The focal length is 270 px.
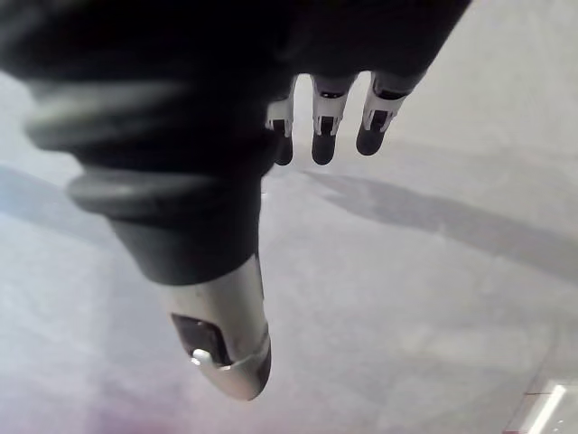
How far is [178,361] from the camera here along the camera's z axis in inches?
7.66

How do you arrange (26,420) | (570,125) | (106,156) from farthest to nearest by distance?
(570,125) → (26,420) → (106,156)

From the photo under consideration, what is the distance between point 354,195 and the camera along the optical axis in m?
0.199

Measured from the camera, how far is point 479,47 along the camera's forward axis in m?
0.196

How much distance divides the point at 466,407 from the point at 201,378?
269mm

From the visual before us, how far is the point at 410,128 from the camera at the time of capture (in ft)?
0.649

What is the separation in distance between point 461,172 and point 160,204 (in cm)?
23.7

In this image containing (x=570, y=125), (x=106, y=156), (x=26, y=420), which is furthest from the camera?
(x=570, y=125)

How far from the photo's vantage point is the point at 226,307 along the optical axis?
0.062 meters

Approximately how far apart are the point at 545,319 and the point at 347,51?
360 millimetres

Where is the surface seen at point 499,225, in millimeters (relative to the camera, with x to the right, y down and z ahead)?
(189, 0, 236)

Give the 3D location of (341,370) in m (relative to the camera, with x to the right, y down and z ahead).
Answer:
(0.051, 0.122, 0.230)

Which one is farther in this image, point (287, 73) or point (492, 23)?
point (492, 23)

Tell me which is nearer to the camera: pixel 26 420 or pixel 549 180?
pixel 26 420

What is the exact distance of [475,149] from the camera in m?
0.214

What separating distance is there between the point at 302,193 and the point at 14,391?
0.231 meters

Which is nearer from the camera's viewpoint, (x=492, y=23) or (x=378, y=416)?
(x=492, y=23)

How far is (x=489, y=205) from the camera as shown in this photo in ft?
0.751

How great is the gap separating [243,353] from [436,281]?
0.707ft

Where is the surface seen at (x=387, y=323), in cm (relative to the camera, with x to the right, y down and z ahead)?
(9.0, 8.2, 23.1)

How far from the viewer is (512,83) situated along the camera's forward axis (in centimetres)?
20.9

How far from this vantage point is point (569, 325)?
0.288 meters

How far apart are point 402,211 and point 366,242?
0.122 ft
